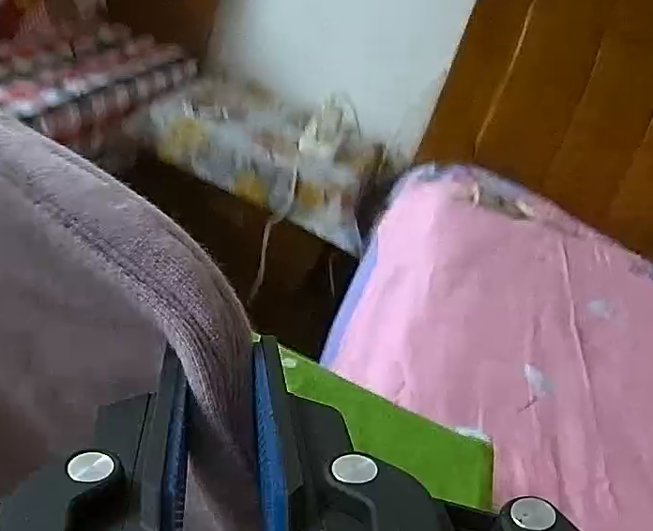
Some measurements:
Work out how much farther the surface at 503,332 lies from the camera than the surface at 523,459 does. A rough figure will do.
19 cm.
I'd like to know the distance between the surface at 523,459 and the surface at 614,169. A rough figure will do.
92 cm.
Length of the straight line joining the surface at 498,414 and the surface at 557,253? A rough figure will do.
50 cm.
